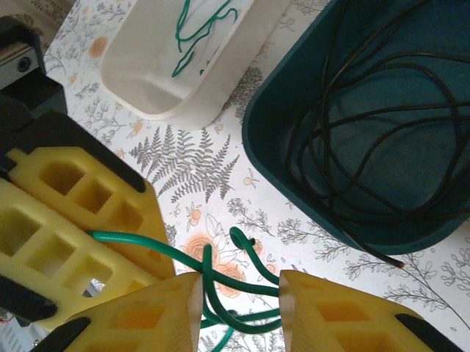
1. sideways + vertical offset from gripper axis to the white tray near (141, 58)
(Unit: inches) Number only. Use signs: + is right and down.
-4.8, -2.1
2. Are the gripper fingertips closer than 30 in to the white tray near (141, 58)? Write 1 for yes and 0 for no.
1
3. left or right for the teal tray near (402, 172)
right
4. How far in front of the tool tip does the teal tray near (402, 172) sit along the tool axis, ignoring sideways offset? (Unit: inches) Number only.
5.5
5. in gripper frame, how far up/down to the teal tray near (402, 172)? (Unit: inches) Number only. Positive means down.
0.9
